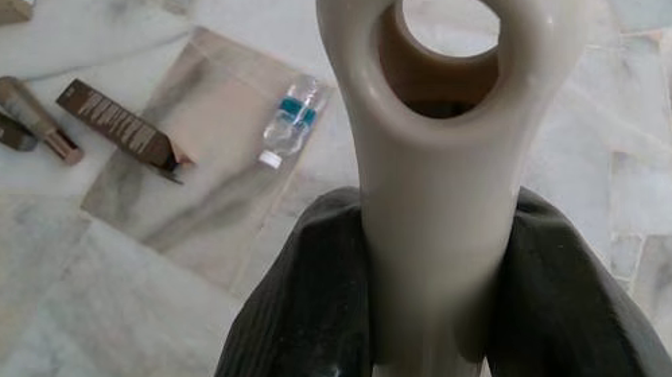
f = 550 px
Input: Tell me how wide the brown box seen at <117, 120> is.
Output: 4.7 centimetres
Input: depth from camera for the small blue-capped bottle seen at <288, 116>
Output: 72.0 centimetres
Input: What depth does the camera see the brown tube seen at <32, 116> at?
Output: 76.0 centimetres
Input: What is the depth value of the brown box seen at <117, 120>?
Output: 73.4 centimetres
